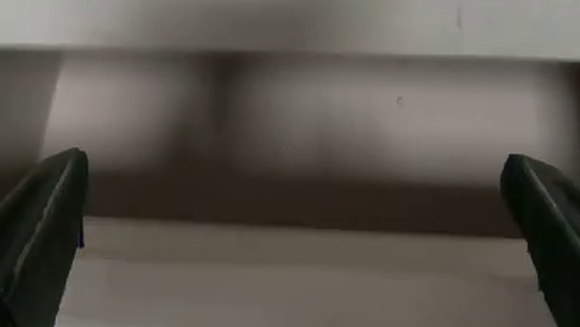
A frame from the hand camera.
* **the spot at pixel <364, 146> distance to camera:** 31.4 cm.
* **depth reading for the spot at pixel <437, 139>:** 31.4 cm.
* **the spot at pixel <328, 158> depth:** 31.4 cm.
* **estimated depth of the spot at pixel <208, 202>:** 31.1 cm.
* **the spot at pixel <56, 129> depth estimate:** 32.1 cm.
